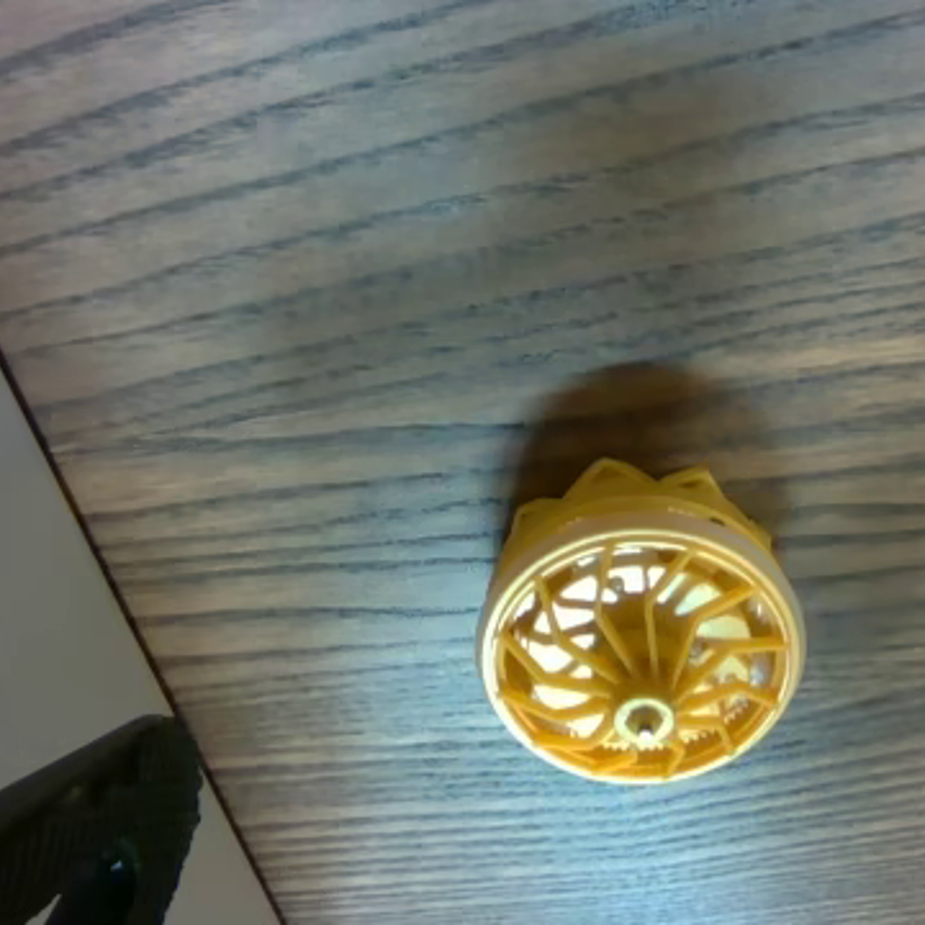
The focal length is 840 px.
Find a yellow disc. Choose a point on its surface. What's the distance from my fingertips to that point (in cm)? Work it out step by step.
Where the fingertips would meet: at (576, 765), depth ≈ 9.5 cm
Yellow disc: at (641, 633), depth ≈ 12.4 cm
Forward = object depth - fingertip depth = 12.4 - 9.5 = 2.9 cm
Right of the fingertips ≈ 1.0 cm
Down from the fingertips ≈ -0.9 cm
Total distance = sqrt(forward^2 + right^2 + down^2) = sqrt(2.9^2 + 1.0^2 + (-0.9)^2) = 3.2 cm
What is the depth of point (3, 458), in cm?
13.2
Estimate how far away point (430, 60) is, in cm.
11.7
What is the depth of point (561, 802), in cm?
17.5
